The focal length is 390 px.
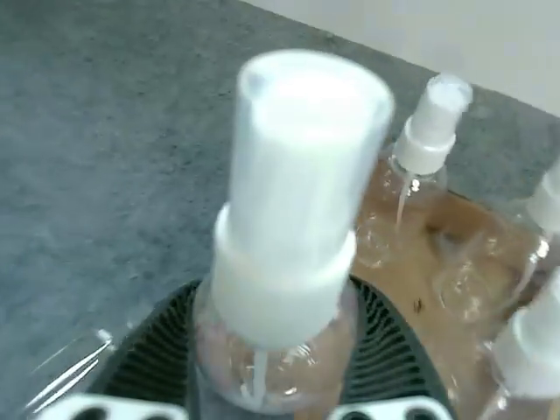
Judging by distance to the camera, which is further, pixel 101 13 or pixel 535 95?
pixel 101 13

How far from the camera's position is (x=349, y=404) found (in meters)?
0.078

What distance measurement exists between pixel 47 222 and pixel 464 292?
288mm

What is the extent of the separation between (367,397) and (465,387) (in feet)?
0.581

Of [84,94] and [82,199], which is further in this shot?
[84,94]

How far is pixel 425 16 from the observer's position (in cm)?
32.6

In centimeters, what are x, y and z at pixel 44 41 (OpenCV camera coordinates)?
(-23.7, -16.3, 38.0)

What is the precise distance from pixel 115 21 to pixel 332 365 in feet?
1.347

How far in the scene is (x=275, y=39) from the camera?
14.89 inches

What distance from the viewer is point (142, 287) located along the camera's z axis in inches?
10.12

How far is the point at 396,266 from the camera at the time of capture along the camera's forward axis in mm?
263

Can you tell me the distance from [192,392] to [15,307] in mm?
227

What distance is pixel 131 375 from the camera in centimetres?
8.2

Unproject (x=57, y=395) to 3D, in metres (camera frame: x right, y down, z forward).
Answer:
(-0.132, 0.105, 0.224)

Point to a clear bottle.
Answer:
(283, 219)

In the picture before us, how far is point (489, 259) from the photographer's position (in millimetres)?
263

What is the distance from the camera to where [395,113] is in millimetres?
332

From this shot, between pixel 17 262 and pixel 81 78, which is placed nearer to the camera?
pixel 17 262
